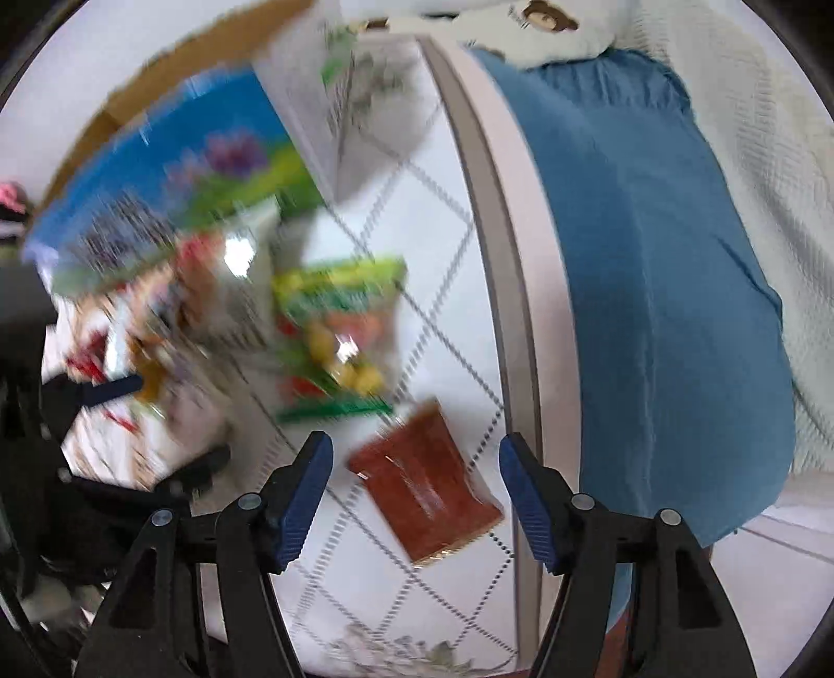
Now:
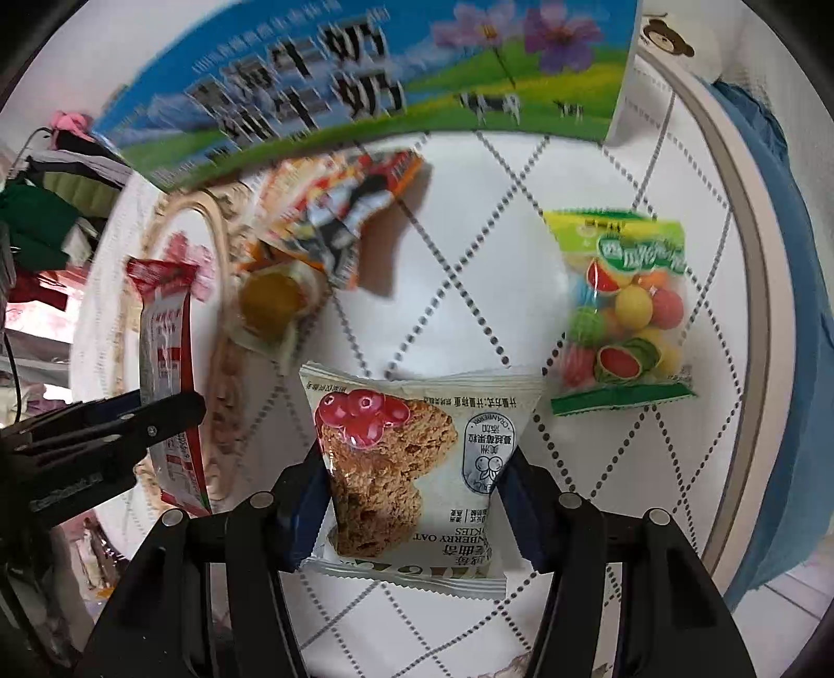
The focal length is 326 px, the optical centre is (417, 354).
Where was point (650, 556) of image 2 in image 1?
on the gripper
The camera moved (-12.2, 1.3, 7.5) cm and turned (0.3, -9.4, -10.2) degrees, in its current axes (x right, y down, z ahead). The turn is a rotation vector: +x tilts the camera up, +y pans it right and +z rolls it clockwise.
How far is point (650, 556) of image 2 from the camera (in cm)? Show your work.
In image 1: it moves with the camera, so can't triangulate
Depth ≈ 4.9 cm
